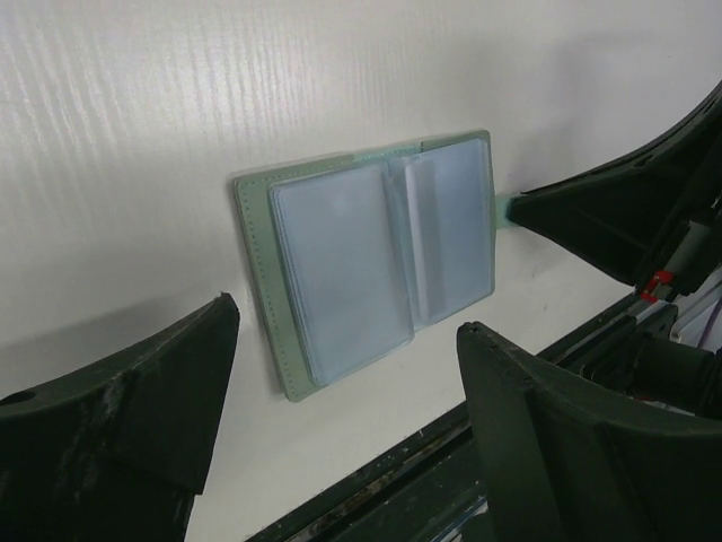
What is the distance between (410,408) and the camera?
0.873ft

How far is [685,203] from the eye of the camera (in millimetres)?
204

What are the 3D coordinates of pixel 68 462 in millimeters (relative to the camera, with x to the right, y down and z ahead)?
(-45, 28, 67)

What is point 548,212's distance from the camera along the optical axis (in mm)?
261

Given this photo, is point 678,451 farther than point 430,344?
No

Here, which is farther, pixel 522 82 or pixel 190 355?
pixel 522 82

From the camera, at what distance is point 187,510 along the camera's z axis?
0.11 m

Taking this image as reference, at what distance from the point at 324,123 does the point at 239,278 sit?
0.253ft

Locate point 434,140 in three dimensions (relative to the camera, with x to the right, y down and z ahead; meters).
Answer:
(0.038, -0.073, 0.238)

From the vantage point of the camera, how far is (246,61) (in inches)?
6.69

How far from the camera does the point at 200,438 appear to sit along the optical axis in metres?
0.12

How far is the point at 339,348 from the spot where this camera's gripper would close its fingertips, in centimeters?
6.3

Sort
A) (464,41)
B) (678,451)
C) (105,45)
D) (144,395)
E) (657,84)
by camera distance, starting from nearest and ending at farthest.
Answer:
(678,451)
(144,395)
(105,45)
(464,41)
(657,84)

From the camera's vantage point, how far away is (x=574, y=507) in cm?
7.1

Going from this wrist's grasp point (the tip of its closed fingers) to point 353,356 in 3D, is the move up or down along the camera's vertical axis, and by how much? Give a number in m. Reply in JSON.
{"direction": "down", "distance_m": 0.020}

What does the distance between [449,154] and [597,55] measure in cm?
18.1

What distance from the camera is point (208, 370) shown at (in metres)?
0.13

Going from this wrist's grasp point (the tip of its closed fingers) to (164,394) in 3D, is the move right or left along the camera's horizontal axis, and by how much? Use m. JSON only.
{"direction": "left", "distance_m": 0.039}

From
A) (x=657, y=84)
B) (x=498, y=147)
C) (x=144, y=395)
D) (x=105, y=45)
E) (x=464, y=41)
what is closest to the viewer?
(x=144, y=395)

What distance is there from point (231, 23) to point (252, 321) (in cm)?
11.7

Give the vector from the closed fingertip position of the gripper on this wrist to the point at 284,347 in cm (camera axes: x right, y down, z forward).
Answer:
(-2.9, 1.3, 4.8)

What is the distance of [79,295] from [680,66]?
0.52 metres

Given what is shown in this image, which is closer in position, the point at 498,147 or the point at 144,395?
the point at 144,395

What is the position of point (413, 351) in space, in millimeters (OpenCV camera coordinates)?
(29, 44, 259)

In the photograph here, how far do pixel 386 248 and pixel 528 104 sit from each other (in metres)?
0.15

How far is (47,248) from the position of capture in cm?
14.2

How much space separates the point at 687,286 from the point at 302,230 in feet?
0.61
